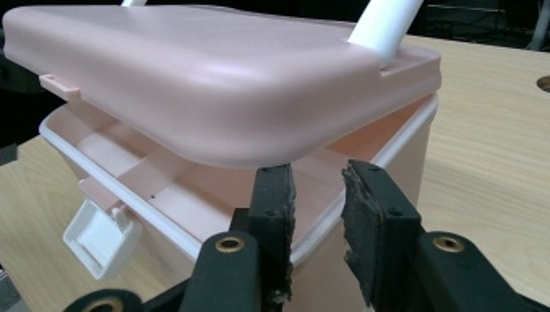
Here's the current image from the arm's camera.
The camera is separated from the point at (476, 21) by 79.2 in.
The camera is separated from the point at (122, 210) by 6.5 in.
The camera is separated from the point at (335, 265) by 5.9 in.
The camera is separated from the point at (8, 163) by 18.0 in.
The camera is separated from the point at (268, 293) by 3.0 in.
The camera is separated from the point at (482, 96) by 15.9 in.
